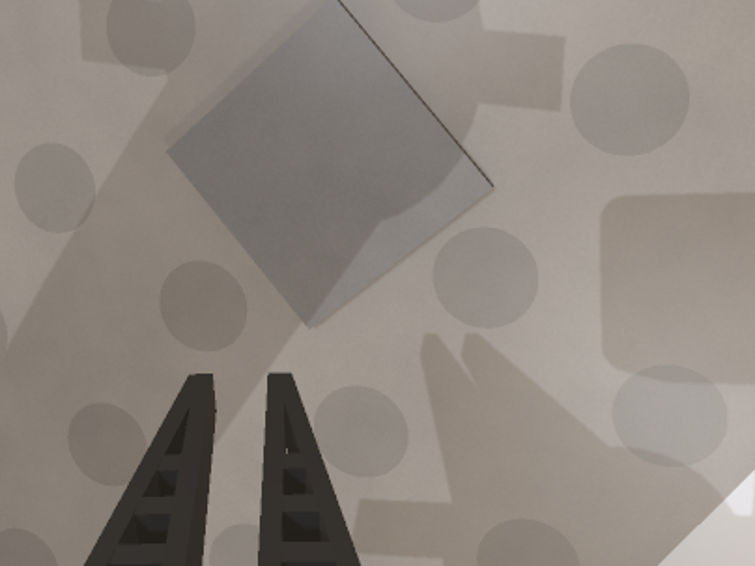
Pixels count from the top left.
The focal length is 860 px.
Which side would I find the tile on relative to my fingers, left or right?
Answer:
right
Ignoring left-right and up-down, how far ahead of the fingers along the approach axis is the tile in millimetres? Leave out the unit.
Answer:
108
